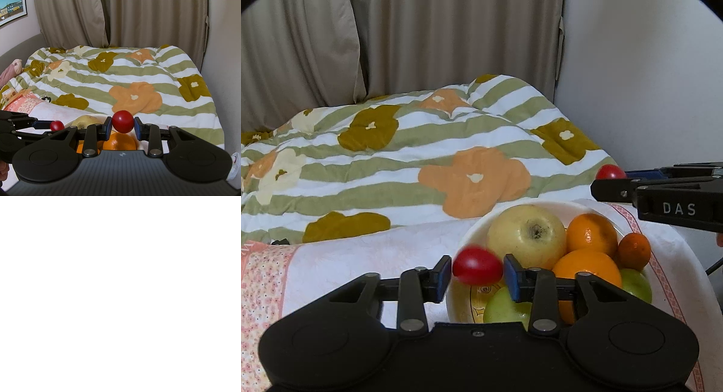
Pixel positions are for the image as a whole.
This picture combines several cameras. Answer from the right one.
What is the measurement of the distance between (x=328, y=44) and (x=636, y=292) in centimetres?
121.4

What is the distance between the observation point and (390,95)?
38.38 inches

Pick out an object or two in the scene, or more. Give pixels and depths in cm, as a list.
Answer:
- yellow apple (525, 232): 17.4 cm
- white bowl (557, 207): 23.9 cm
- small tangerine (634, 252): 16.9 cm
- small red tomato (478, 266): 13.8 cm
- white wall (647, 91): 55.8 cm

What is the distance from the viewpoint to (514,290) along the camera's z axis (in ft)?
0.362

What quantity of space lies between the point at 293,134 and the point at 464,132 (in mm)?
878

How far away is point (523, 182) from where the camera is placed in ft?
1.853

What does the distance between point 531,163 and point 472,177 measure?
171 millimetres

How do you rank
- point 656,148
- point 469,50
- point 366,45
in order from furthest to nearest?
1. point 469,50
2. point 366,45
3. point 656,148

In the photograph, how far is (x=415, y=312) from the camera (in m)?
0.070

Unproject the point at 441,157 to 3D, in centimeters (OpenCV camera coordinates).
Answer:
(-10.7, -15.1, 62.9)

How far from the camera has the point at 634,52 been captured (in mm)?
541

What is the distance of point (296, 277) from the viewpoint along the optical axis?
0.193m

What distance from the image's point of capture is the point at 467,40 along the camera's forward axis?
90.3 cm

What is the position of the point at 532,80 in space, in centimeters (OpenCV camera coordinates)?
(31.8, -76.1, 113.9)

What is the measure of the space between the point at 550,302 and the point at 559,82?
1347 millimetres

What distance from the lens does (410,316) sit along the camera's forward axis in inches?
2.64

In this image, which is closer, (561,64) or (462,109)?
(462,109)

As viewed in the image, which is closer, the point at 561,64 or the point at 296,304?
the point at 296,304
